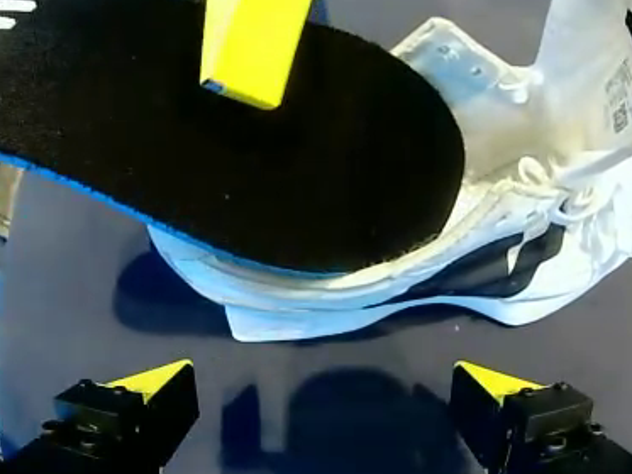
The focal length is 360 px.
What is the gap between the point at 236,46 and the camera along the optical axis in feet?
0.223

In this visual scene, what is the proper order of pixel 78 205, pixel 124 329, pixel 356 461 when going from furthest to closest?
pixel 78 205, pixel 124 329, pixel 356 461

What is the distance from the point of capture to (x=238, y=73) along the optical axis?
0.069m

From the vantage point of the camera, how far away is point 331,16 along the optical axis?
0.956 ft

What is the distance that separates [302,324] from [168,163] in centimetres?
12.2

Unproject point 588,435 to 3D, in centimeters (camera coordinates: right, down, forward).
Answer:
(6.2, 4.6, 5.4)

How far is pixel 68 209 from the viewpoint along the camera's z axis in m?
0.241

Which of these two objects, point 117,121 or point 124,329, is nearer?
point 117,121

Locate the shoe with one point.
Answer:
(554, 161)

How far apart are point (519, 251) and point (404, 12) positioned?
270 mm

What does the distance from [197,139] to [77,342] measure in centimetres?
21.1

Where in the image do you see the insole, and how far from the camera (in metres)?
[149,110], 0.067 metres

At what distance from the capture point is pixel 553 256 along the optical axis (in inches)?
5.53

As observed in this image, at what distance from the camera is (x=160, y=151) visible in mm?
69

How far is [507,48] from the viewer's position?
0.853ft

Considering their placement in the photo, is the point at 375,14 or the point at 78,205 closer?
the point at 78,205

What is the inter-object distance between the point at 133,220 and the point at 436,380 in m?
0.221

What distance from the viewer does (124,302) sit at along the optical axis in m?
0.208

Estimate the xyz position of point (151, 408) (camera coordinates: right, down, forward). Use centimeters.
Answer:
(-4.2, 4.3, 7.6)
